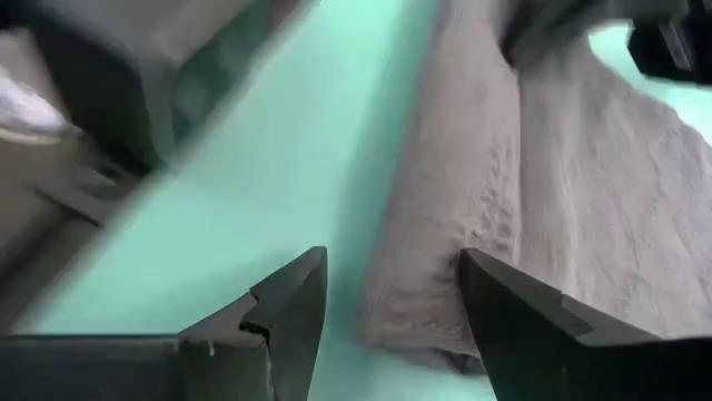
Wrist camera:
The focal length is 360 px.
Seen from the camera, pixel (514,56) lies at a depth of 19.1 centimeters.
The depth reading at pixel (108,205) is 11.1 centimeters.
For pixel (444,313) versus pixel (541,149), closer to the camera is pixel (444,313).
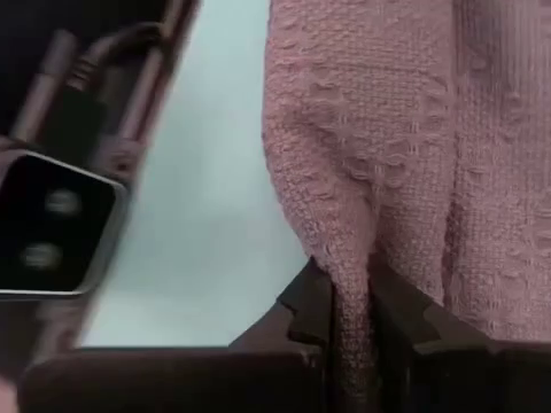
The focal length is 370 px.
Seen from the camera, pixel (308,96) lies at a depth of 9.5 centimeters.
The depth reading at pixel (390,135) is 10.0 centimeters.
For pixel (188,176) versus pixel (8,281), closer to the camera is pixel (8,281).
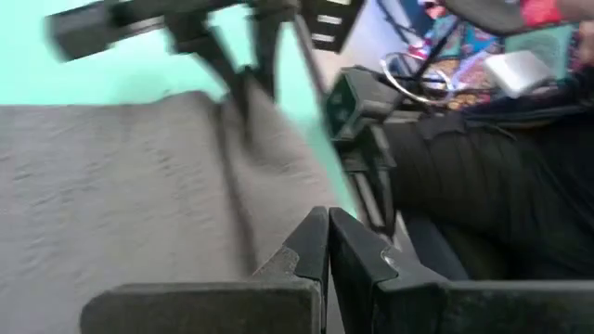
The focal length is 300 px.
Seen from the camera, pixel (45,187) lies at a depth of 17.6 centimeters.
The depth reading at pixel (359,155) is 22.2 centimeters.
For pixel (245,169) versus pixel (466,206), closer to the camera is pixel (245,169).
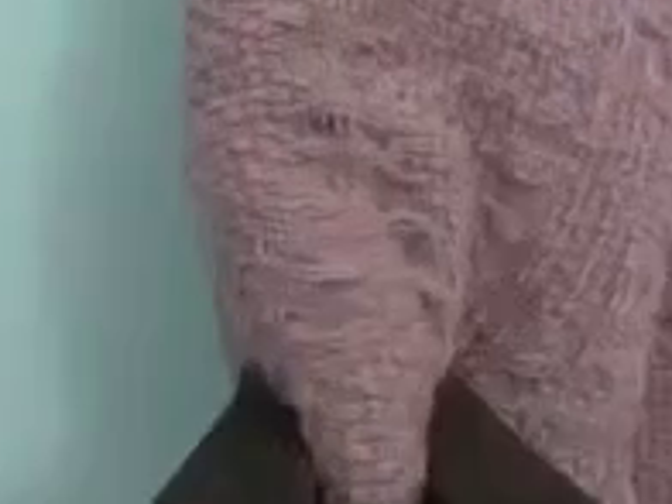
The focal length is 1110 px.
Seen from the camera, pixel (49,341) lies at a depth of 12.0 centimeters.
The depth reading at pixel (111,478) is 11.9 centimeters.
